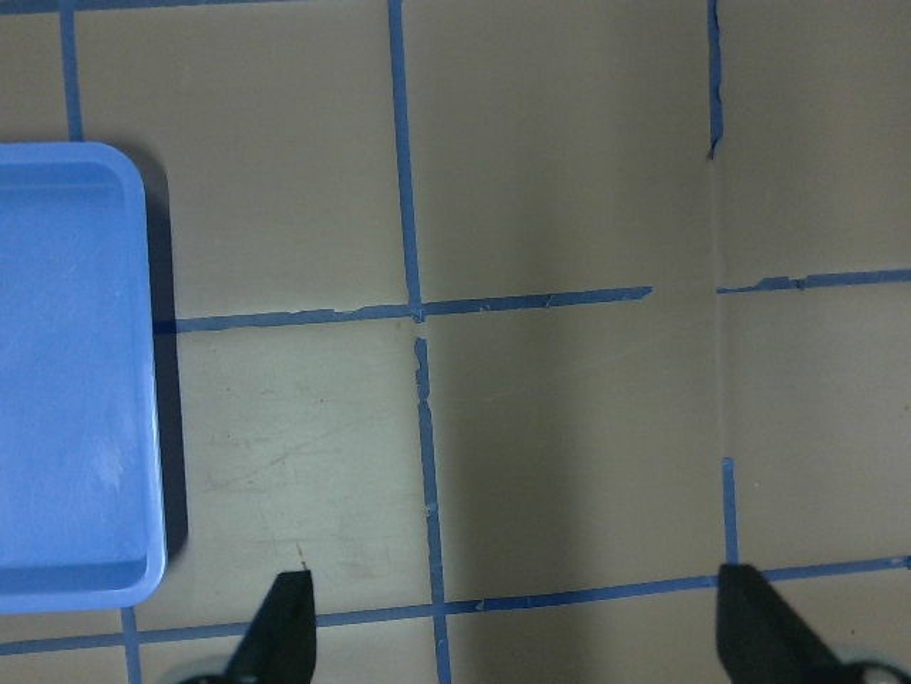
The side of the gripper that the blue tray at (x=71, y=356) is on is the left.
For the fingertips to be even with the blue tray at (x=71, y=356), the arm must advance 33.3 cm.
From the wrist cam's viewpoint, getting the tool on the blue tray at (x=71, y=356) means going up.
